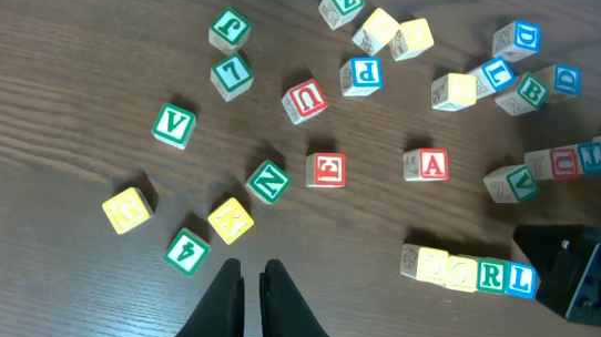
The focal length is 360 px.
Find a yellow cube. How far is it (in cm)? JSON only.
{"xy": [230, 218], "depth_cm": 31.5}
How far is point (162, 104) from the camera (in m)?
0.35
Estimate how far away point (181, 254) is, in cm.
30.6
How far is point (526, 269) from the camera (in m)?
0.34
